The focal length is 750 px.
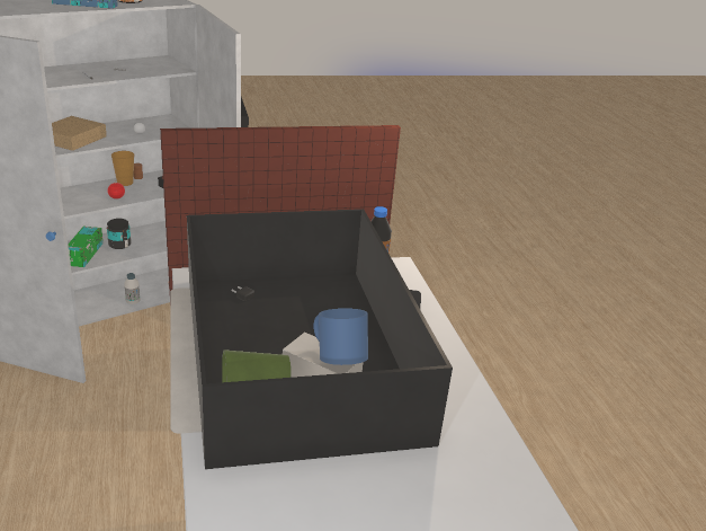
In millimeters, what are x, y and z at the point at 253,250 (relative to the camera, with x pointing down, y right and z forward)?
(-33, -226, 1692)

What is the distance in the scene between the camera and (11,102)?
78.64 inches

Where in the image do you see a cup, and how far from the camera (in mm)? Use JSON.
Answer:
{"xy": [253, 365], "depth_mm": 1282}

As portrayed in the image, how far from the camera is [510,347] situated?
281.4cm

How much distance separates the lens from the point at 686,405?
8.511 feet

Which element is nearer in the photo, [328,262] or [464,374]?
[464,374]

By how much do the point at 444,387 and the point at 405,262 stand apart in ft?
2.21

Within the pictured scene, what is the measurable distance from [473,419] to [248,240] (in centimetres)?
64.8

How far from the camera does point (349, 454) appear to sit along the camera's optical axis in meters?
1.25

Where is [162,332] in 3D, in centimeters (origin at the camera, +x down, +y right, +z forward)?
(24.6, -70.4, 272.5)

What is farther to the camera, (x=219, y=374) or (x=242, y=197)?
(x=242, y=197)

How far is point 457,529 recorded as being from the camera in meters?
1.13

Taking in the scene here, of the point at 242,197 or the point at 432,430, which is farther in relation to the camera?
the point at 242,197

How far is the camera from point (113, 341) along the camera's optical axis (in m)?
2.65

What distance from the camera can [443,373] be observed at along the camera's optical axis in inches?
47.58

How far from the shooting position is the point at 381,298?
5.177 ft

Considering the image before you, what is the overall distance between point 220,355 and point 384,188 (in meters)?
0.77

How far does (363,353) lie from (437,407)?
15.6 centimetres

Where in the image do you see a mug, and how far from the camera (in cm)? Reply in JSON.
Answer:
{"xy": [342, 336], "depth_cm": 126.7}
